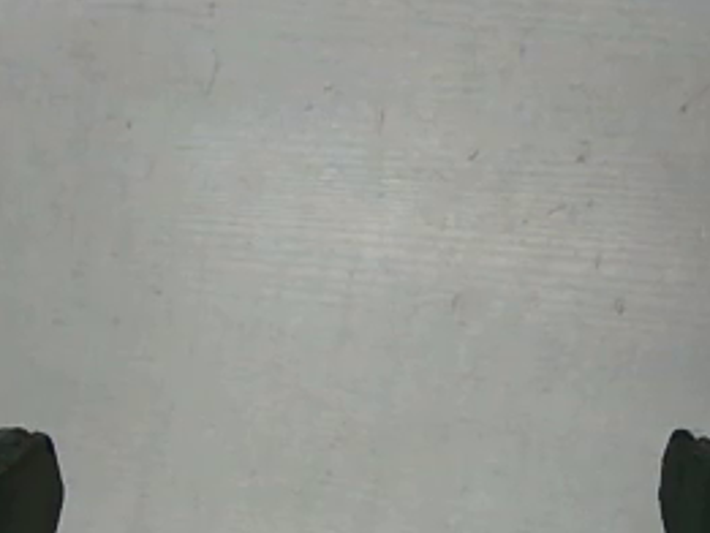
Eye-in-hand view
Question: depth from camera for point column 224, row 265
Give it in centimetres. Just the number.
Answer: 39.0

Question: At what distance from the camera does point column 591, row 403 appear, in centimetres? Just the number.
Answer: 34.8

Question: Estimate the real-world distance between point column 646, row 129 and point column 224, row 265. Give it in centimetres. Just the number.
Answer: 15.5

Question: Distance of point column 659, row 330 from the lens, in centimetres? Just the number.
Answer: 34.4

